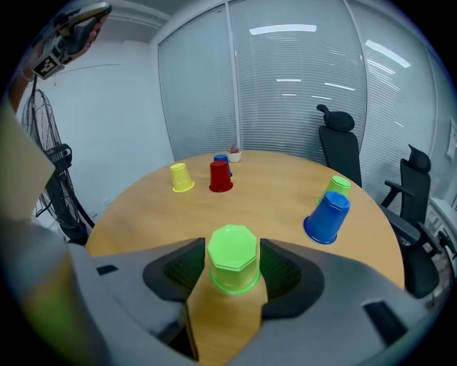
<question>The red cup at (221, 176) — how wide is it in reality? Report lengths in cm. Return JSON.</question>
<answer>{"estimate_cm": 5.4}</answer>
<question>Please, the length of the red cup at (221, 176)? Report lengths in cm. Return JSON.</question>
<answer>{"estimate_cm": 8.9}</answer>
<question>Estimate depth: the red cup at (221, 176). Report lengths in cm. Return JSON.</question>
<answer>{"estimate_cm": 30.2}</answer>
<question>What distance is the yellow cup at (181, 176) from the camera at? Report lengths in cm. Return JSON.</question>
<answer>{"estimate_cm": 31.6}</answer>
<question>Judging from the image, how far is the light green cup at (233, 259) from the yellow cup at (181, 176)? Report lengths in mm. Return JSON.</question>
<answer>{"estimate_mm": 286}</answer>
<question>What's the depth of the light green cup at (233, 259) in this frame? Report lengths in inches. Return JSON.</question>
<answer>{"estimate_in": 3.8}</answer>
